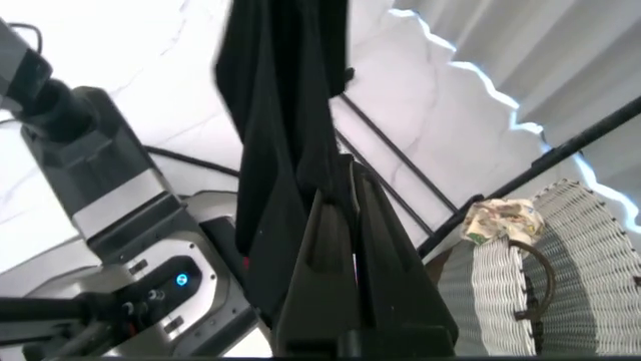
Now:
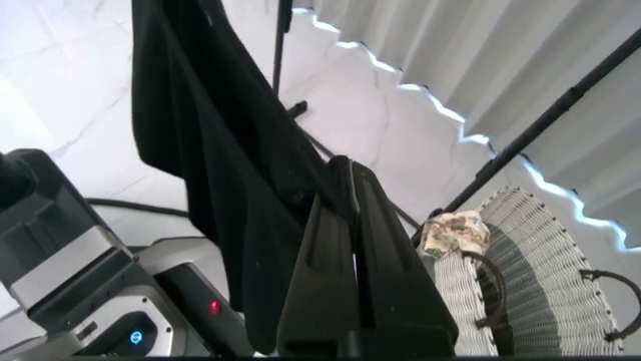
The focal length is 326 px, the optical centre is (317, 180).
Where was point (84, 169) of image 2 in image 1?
[132, 116]
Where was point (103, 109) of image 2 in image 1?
[153, 58]
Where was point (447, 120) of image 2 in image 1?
[498, 104]
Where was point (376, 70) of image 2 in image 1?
[428, 43]
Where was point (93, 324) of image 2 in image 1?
[144, 261]
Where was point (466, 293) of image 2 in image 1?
[507, 282]
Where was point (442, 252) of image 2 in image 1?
[485, 238]
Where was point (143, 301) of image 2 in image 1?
[190, 246]
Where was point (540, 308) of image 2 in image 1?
[579, 309]
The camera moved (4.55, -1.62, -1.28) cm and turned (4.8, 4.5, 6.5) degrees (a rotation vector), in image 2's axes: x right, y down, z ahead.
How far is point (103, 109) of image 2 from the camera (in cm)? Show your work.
Match in image 1: (153, 58)
Lens distortion: small
Without the rotation = (153, 58) rotated by (-4.8, -4.5, -6.5) degrees = (113, 104)
Parallax in x = 113 − 103 = 10 px
Pixels from centre = 113 − 317 = -204 px
Depth = (focal length × move right − pixels from centre × move ahead) ÷ parallax = (326 × 4.55 − (-204) × (-1.28)) ÷ 10 = (1483.3 − 261.12) ÷ 10 = 1222.18 ÷ 10 = 122.2 cm
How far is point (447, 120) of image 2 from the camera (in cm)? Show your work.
Match in image 1: (498, 104)
Lens distortion: small
Without the rotation = (498, 104) rotated by (-4.8, -4.5, -6.5) degrees = (455, 117)
Parallax in x = 455 − 447 = 8 px, too small to triangulate
Depth by eye ≈ 152.3 cm
